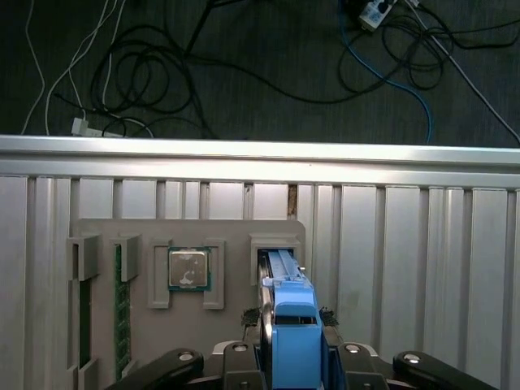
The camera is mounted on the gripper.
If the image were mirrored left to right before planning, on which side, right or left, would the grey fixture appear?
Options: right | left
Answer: right
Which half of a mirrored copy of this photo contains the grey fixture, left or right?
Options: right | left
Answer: right
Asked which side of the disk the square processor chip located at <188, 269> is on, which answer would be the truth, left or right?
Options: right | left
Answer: left
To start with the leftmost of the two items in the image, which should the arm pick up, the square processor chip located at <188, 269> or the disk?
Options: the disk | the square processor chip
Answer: the square processor chip
